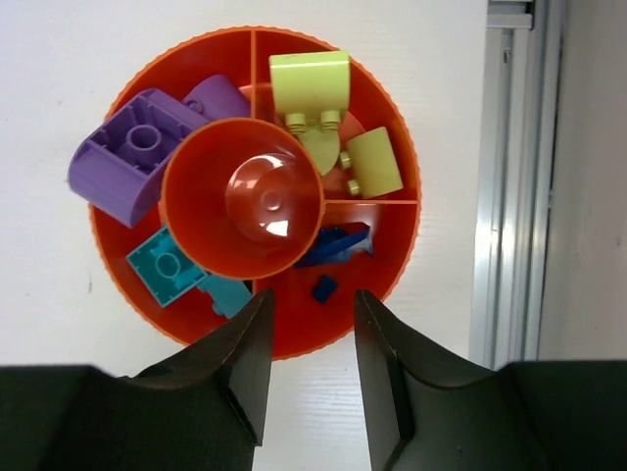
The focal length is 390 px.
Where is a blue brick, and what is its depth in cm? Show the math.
Pixel: (324, 287)
Endpoints: (315, 300), (331, 279)
Apparent span = sqrt((331 - 315)^2 + (300 - 279)^2) = 26 px
Real span ≈ 1.5 cm
Distance = focal length * real span / apparent span = 390 * 1.5 / 26 = 22.5 cm
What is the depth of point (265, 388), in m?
0.117
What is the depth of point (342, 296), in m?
0.217
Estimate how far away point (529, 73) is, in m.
0.271
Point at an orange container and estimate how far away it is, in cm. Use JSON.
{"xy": [400, 240], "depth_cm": 18.9}
